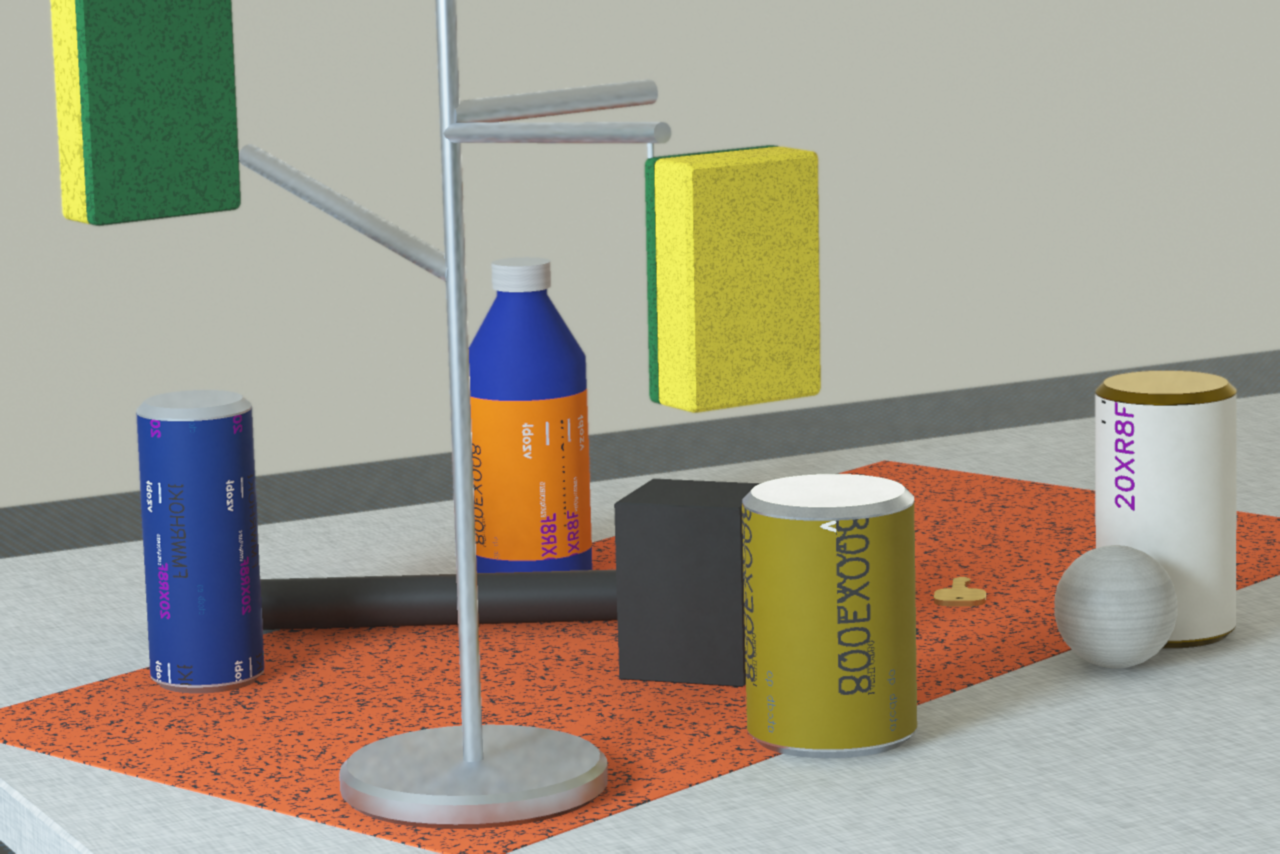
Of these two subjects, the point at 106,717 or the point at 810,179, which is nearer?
the point at 810,179

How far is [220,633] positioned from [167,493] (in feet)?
0.228

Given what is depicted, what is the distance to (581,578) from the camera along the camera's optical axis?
6.210 feet

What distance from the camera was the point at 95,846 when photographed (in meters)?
1.567

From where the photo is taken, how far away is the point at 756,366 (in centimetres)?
146.0

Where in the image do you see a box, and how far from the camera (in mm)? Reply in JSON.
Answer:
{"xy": [681, 582], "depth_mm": 1775}

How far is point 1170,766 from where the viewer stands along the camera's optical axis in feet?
5.371

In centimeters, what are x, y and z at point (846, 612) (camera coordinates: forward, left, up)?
(164.3, -8.7, -7.8)

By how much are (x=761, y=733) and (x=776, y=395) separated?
0.249 metres

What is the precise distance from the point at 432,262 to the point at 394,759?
21.1 cm

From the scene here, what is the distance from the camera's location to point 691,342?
4.736 ft

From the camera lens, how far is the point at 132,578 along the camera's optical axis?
202.4cm

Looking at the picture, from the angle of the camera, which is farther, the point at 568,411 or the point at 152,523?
the point at 568,411

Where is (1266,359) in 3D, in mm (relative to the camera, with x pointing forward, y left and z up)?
(7436, -1200, 129)

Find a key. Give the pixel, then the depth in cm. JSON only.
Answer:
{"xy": [960, 594], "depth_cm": 192.6}

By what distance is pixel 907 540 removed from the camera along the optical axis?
5.435ft

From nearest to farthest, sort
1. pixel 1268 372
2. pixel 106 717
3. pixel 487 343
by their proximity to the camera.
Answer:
pixel 106 717, pixel 487 343, pixel 1268 372

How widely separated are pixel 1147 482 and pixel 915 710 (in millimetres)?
198

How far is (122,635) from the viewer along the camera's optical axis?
6.254 feet
